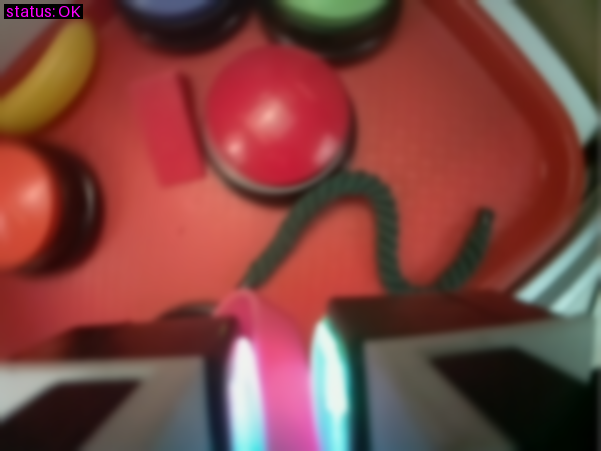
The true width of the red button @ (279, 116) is 3 in.
